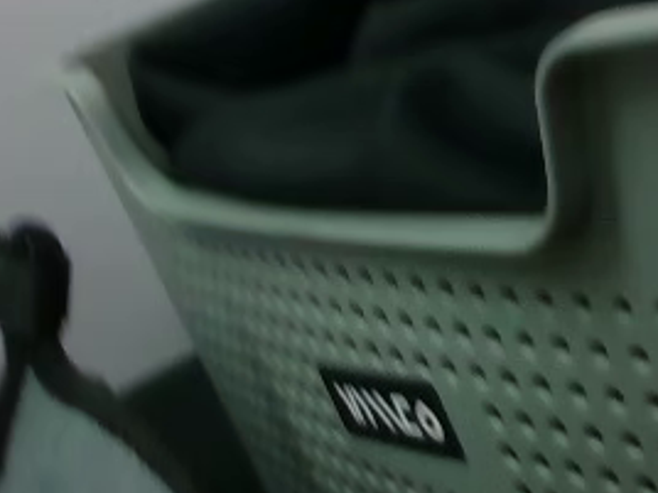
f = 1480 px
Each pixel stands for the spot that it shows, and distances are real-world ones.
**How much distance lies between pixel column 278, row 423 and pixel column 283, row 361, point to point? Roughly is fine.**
39 mm

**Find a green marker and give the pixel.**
not in the image

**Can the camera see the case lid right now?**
no

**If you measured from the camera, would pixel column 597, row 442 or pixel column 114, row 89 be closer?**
pixel column 597, row 442

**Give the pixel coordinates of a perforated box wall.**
column 654, row 474

